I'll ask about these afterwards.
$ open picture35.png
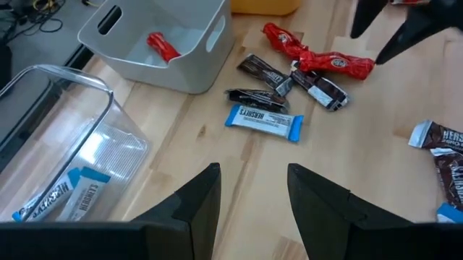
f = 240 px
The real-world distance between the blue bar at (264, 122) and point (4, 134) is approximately 39.6 centimetres.
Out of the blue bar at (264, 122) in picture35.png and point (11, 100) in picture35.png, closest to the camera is the blue bar at (264, 122) in picture35.png.
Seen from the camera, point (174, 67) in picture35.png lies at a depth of 27.9 centimetres.
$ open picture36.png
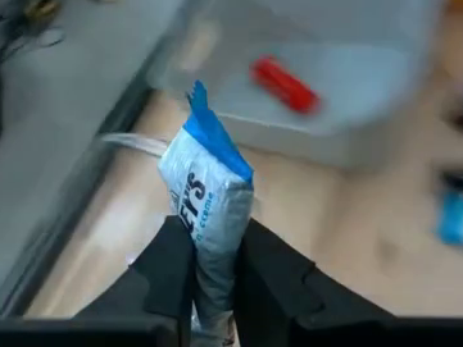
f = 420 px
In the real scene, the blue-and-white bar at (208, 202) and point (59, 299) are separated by 35.4 centimetres, point to point.
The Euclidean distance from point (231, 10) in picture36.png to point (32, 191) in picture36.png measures 174.5 centimetres.
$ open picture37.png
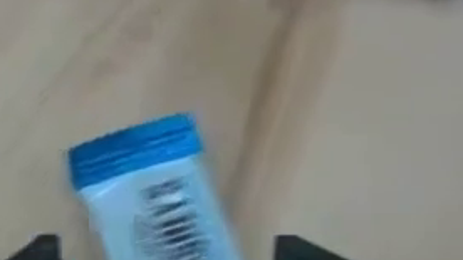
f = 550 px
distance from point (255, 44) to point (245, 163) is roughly 4.0 centimetres
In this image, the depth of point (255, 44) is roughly 16.7 centimetres.
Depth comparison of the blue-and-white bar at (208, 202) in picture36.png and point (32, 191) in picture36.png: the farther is point (32, 191) in picture36.png.
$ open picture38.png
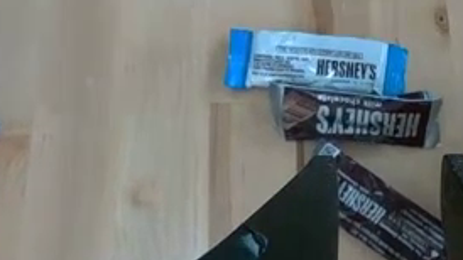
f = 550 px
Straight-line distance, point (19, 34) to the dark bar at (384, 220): 21.2 centimetres.
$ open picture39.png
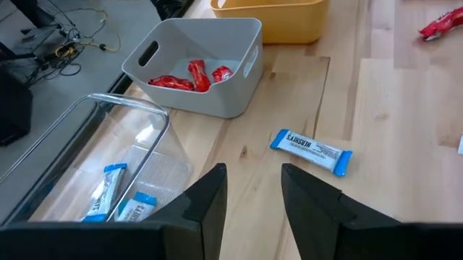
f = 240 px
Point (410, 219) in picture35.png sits 21.9 centimetres from the camera.
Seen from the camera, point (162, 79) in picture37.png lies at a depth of 15.6 centimetres.
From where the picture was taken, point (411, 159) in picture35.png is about 24.2 centimetres away.
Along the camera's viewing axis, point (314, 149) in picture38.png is 27.6 centimetres out.
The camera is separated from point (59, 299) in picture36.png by 38.1 centimetres.
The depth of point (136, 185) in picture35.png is 29.2 centimetres.
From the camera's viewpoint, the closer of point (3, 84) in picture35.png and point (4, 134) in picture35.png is point (4, 134) in picture35.png.
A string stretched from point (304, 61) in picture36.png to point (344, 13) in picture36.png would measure 5.7 centimetres.
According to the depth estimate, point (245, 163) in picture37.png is 14.5 centimetres from the camera.
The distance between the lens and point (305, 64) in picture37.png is 16.5 centimetres.
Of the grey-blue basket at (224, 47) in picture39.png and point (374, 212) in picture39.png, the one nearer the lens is point (374, 212) in picture39.png.
